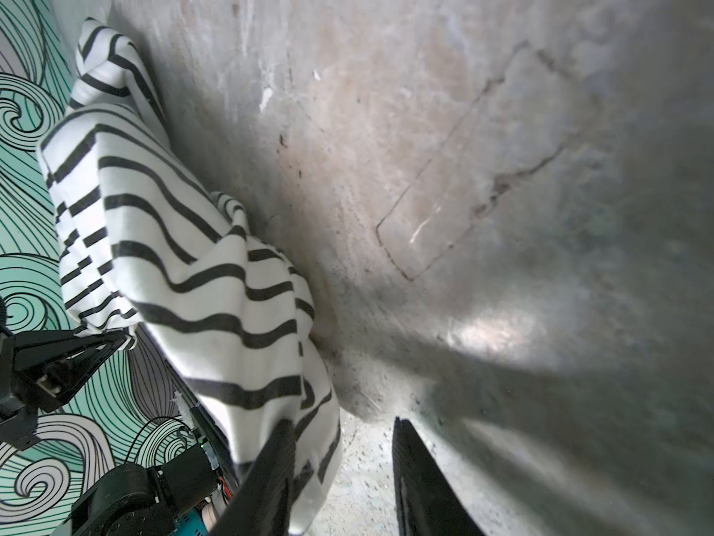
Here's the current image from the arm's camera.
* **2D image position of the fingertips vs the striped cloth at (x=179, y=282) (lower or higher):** Lower.
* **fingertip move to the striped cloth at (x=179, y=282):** 5.7 cm left, then 3.4 cm up, then 3.2 cm forward.
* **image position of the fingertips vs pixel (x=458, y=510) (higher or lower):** Higher.
